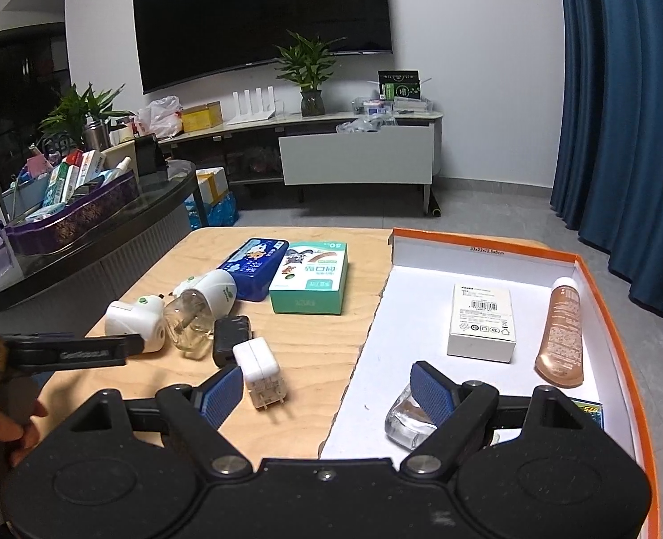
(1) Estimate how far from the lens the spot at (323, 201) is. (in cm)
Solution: Approx. 166 cm
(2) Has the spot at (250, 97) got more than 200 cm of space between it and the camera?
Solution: No
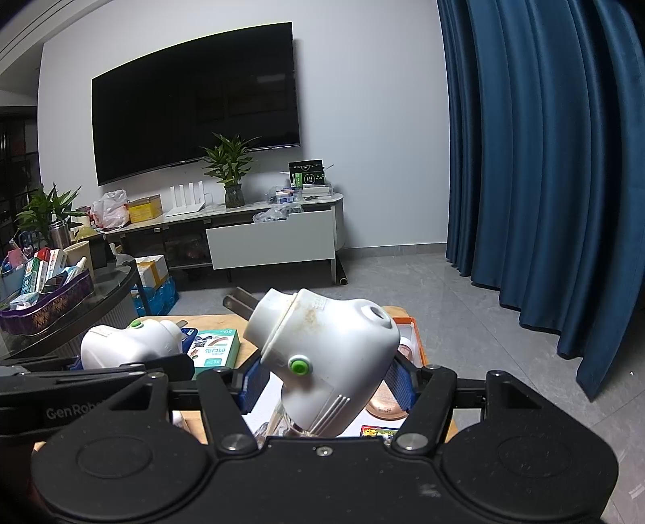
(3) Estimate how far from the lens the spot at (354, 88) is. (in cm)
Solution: Approx. 151 cm
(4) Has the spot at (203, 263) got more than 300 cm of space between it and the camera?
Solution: No
